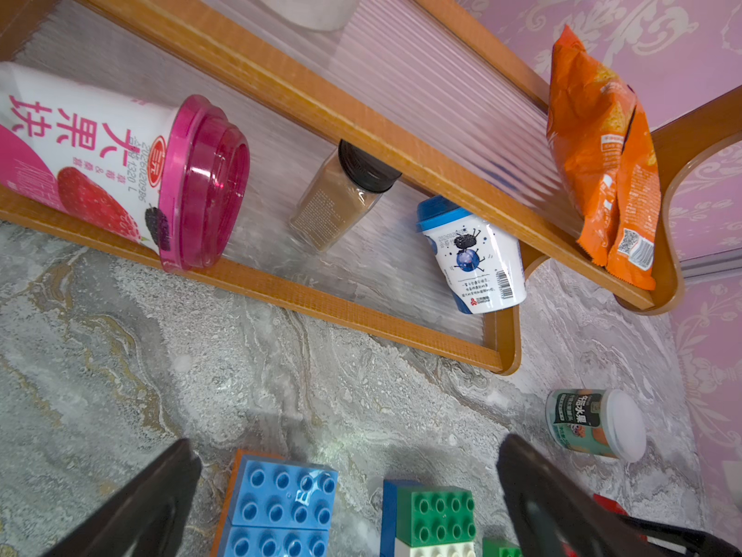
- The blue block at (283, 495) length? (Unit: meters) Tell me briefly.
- Best guess, 0.065 m.
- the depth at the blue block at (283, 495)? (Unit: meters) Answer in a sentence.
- The depth is 0.194 m.
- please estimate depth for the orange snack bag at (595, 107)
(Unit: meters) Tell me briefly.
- 0.198 m from the camera.
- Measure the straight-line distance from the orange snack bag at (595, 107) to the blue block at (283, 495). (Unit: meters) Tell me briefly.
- 0.302 m or so.
